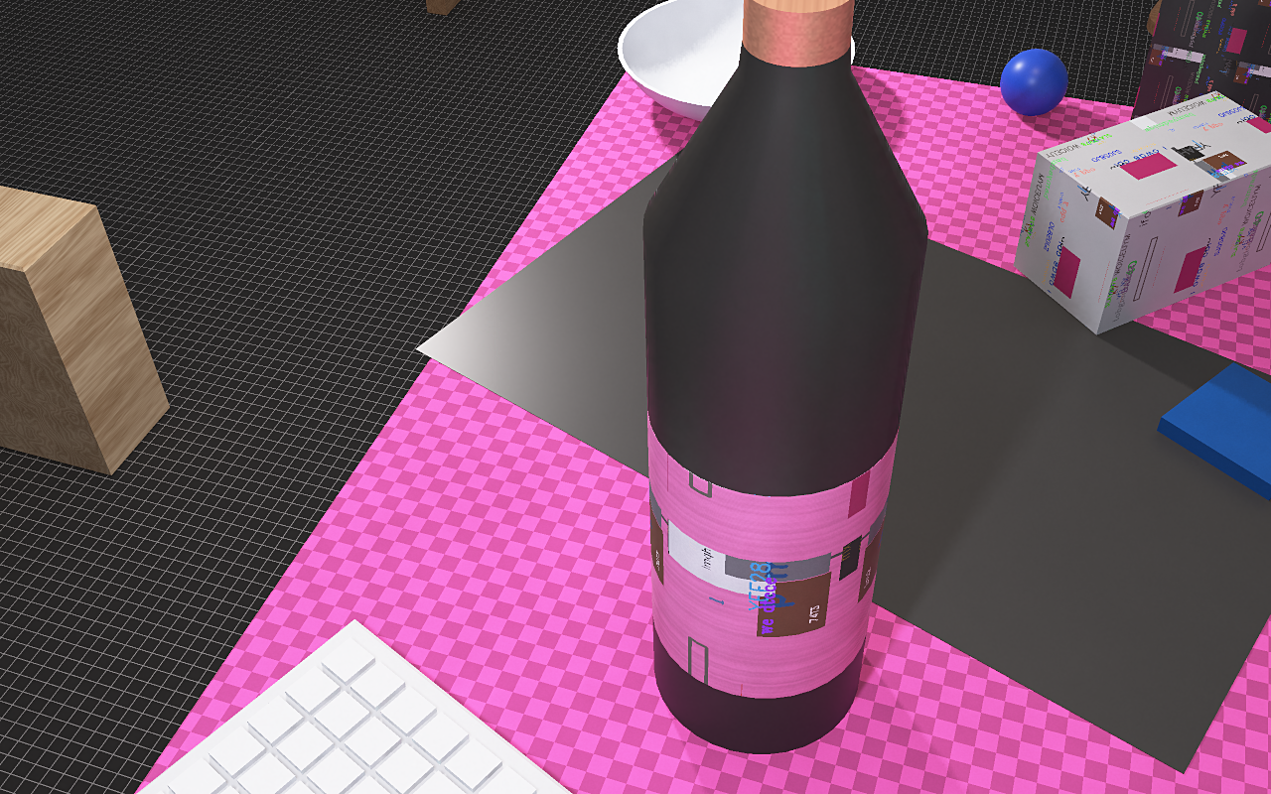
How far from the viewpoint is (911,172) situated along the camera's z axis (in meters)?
0.84

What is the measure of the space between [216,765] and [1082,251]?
0.49 meters

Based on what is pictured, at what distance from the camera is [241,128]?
8.564 ft

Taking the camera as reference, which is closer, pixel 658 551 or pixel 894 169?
pixel 894 169

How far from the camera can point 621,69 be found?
273.9 centimetres

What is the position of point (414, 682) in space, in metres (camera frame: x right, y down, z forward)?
(-0.092, 0.119, 0.555)

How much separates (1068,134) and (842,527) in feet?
1.68

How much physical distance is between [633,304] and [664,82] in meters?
0.23

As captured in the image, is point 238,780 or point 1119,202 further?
point 1119,202

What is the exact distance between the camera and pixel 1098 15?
2.86m

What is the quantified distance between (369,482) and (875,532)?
0.28m

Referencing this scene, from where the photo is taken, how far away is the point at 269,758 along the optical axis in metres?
0.53

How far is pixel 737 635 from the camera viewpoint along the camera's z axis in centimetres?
49.0

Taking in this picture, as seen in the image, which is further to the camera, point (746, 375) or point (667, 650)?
point (667, 650)

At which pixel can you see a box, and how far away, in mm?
[1149, 211], 674 mm

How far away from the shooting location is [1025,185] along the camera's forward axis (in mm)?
828

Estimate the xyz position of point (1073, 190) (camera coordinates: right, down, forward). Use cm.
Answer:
(23.0, -10.8, 69.9)

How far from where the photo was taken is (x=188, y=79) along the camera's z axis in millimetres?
2752
